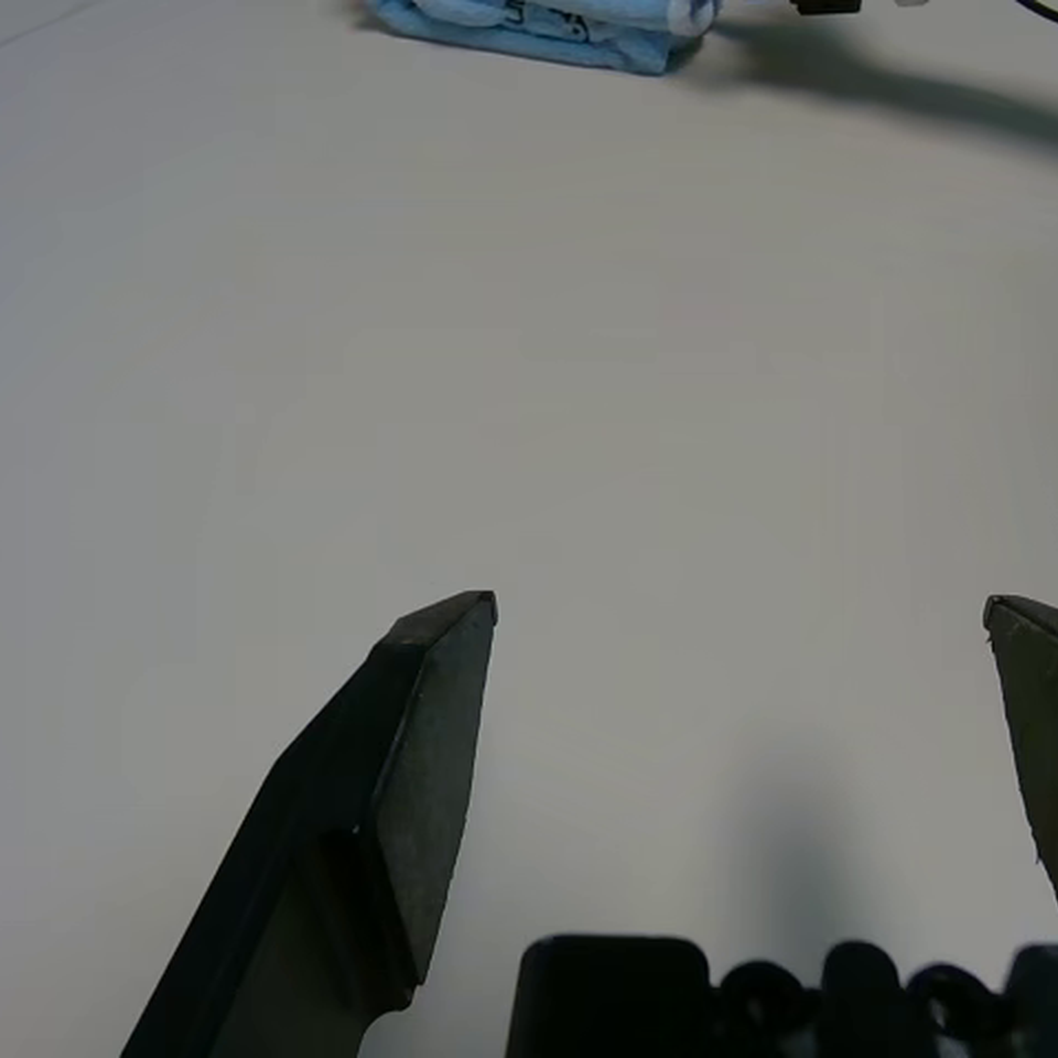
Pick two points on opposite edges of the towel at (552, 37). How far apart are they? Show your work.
Physical size: about 15.9 cm
Edges: (411, 37), (699, 37)
Size in pixels = 699 - 411 = 288 px
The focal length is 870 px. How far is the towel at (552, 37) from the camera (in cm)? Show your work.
Depth = focal length * physical size / size in pixels = 870 * 15.9 / 288 = 48.0 cm
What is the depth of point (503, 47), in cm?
45.7
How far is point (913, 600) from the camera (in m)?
0.227
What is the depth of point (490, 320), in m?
0.300
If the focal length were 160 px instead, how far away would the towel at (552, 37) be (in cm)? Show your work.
Depth = focal length * physical size / size in pixels = 160 * 15.9 / 288 = 8.8 cm
